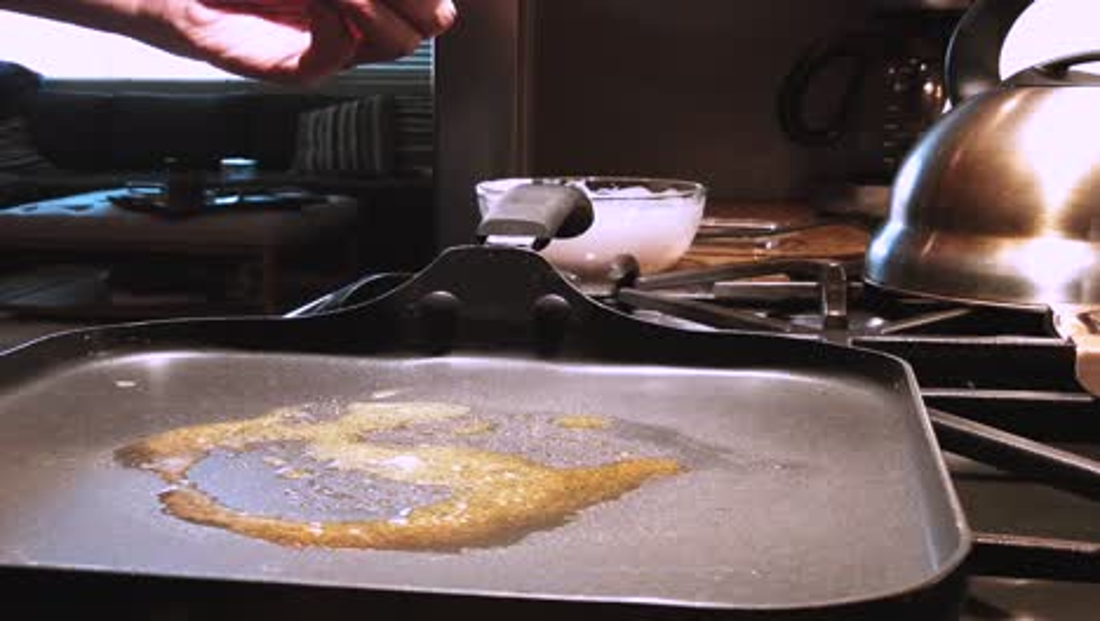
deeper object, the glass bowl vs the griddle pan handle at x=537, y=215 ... the glass bowl
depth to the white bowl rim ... 1.5 meters
